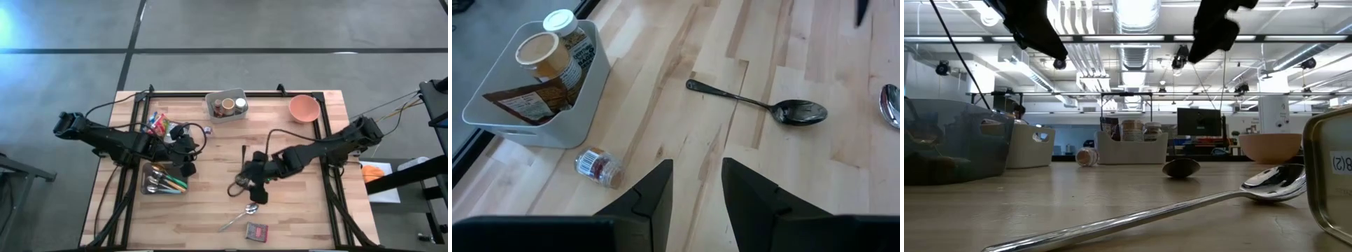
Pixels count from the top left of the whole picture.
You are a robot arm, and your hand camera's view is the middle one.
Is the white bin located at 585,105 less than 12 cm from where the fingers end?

No

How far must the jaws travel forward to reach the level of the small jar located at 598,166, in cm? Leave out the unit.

15.2

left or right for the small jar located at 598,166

left

